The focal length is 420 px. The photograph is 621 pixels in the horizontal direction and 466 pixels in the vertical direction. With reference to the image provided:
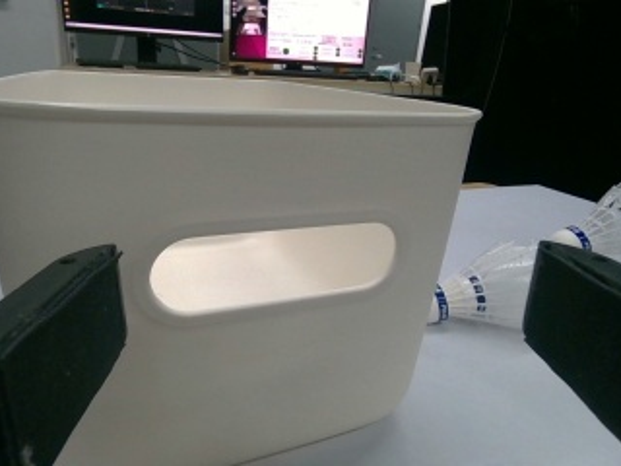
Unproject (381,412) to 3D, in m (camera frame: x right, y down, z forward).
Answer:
(0.033, 0.084, 0.198)

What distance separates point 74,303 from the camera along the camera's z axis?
2.65 inches

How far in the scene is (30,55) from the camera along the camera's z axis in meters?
1.116

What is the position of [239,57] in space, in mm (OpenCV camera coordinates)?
(-289, -711, 1684)

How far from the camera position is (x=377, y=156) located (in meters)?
0.138

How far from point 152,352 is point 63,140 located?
0.227 feet

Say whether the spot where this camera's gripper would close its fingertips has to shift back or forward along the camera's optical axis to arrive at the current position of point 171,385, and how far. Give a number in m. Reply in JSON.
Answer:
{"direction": "forward", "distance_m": 0.024}

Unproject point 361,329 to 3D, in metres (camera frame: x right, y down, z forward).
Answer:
(0.020, 0.038, 0.166)

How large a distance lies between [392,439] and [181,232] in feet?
0.484

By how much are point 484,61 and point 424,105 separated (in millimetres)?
1442

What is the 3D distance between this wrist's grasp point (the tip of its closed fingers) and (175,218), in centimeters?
4.1

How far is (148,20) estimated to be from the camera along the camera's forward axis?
4.810 feet

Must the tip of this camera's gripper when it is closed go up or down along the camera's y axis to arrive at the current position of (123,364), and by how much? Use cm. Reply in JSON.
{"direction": "down", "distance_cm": 3.4}

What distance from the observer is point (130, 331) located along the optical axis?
4.86 inches

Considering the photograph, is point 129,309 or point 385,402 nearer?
point 129,309

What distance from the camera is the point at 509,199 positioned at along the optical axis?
63.4cm

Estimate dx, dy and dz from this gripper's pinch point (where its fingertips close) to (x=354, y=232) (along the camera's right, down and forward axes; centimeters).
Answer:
(2.6, -0.8, 15.6)

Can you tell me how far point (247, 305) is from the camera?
139mm

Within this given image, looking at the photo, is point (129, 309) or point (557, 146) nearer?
point (129, 309)

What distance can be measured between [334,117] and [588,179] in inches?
55.50

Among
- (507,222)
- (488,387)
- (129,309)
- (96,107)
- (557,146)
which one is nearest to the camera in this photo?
(96,107)

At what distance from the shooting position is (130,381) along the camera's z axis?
13.1 centimetres

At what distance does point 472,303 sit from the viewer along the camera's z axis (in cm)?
29.5

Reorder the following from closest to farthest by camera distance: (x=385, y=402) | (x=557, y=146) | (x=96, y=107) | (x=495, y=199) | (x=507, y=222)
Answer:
1. (x=96, y=107)
2. (x=385, y=402)
3. (x=507, y=222)
4. (x=495, y=199)
5. (x=557, y=146)

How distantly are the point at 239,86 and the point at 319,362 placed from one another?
26.6cm

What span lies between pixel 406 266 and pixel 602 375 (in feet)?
0.295

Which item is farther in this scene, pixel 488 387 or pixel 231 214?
pixel 488 387
